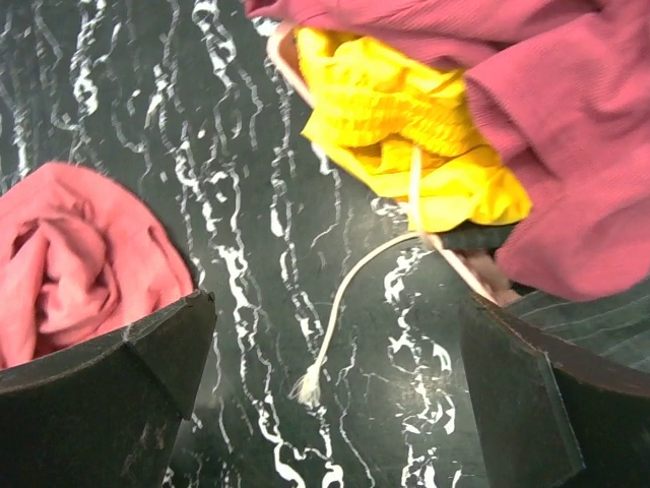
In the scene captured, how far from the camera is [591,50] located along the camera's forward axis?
0.180 metres

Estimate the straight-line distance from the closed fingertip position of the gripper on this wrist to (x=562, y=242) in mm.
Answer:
116

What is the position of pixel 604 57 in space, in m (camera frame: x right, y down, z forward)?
(0.120, -0.080, 0.180)

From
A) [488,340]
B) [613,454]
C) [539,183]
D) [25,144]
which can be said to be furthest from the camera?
[25,144]

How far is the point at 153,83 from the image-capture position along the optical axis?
1.535 ft

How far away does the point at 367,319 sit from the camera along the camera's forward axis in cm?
39.7

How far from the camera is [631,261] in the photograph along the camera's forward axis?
193 millimetres

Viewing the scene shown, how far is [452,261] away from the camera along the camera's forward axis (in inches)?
11.67

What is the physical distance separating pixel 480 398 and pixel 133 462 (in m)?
0.086

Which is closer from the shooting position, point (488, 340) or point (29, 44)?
point (488, 340)

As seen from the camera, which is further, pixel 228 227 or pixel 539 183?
pixel 228 227

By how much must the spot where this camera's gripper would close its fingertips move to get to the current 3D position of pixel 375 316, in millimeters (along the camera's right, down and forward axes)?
(43, 46, 246)

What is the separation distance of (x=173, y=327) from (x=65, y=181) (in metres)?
0.455

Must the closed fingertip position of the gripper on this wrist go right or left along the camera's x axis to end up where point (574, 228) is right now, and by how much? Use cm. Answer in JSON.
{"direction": "right", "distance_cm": 10.7}

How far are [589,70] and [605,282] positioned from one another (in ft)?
0.315

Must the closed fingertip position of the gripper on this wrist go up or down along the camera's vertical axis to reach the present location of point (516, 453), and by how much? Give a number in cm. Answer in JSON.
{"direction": "down", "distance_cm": 2.7}

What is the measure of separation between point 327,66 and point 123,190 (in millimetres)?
316

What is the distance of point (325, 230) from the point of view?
410 millimetres

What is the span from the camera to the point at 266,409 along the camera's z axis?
42.4 centimetres

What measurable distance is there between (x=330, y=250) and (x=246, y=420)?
185mm

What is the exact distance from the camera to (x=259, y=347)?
0.427m

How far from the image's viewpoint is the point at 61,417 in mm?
73

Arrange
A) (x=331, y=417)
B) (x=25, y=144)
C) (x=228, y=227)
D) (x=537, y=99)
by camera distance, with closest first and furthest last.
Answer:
1. (x=537, y=99)
2. (x=331, y=417)
3. (x=228, y=227)
4. (x=25, y=144)

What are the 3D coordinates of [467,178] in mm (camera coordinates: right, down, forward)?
(90, -41, 270)

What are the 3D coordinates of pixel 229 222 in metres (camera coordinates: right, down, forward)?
(-0.093, -0.021, 0.439)

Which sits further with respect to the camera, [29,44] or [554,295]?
[29,44]

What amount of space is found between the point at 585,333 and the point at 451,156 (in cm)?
13.3
